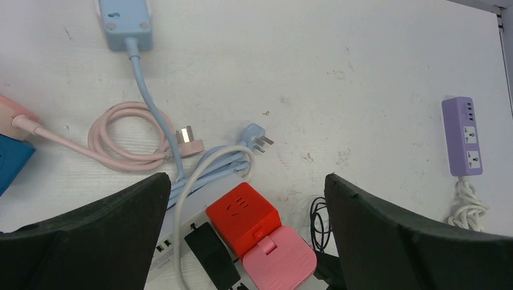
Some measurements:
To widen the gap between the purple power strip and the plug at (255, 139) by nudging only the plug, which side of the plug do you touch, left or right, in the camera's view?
Right.
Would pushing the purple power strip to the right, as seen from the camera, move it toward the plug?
No.
